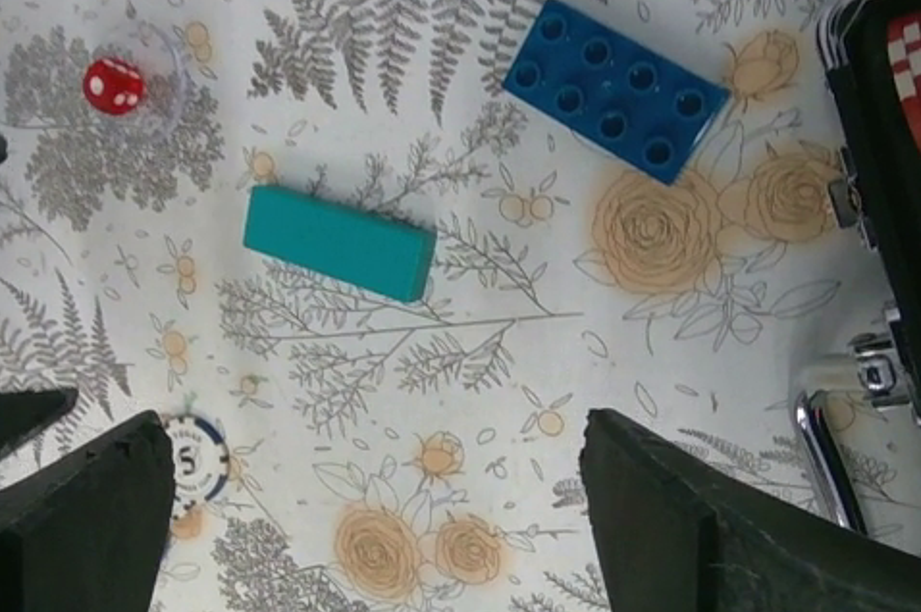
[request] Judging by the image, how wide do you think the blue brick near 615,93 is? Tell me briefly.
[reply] About 1.2 in.
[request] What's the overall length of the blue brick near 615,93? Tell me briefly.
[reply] I'd put the blue brick near 615,93 at 2.4 in.
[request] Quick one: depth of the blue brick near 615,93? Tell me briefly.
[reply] The blue brick near 615,93 sits about 10.0 in away.
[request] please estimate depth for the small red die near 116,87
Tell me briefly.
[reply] About 13.2 in.
